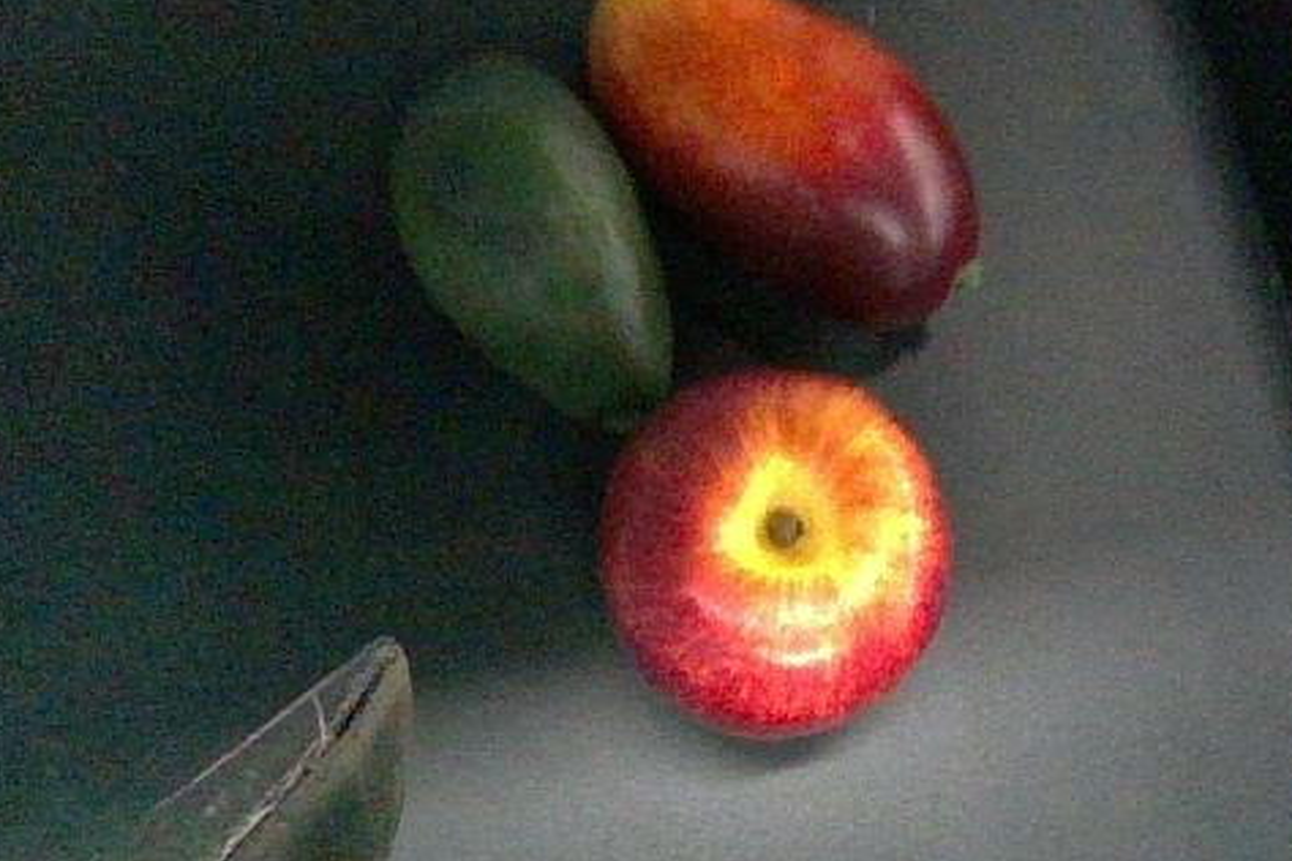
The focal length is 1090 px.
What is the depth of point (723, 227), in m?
0.27
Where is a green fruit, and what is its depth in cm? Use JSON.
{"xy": [521, 224], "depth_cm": 25.0}
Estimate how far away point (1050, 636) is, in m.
0.28
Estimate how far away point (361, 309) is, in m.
0.29
